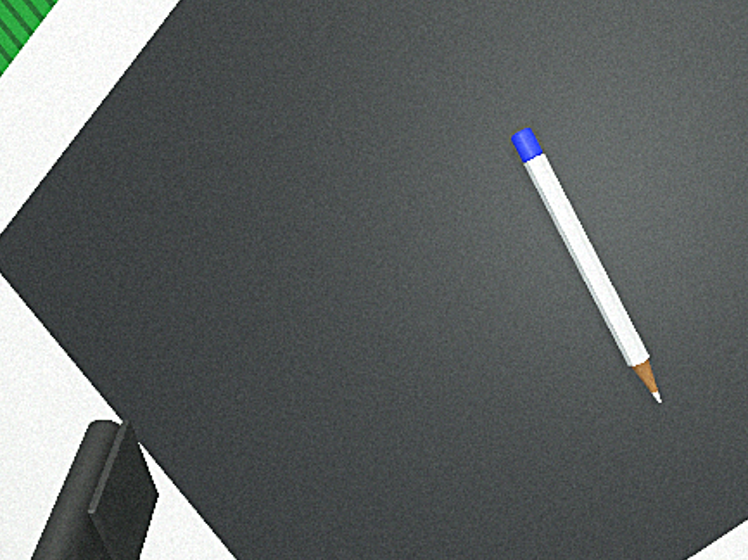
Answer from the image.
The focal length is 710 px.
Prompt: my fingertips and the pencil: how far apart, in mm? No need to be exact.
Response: About 250 mm.

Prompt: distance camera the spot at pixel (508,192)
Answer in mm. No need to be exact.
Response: About 355 mm.

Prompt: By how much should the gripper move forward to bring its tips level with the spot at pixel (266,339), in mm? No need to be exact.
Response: About 226 mm.

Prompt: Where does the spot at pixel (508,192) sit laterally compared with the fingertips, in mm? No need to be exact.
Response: Right: 43 mm.

